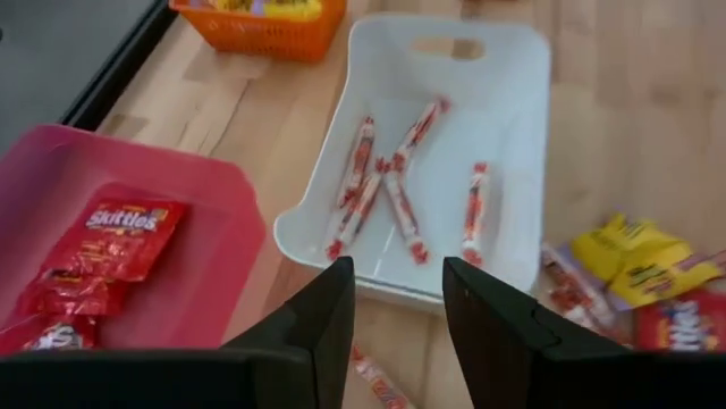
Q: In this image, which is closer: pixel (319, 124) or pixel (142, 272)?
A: Pixel (142, 272).
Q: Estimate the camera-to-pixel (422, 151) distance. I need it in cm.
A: 30.1cm.
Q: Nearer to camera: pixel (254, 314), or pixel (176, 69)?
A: Pixel (254, 314).
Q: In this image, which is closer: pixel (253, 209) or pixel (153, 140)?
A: Pixel (253, 209).
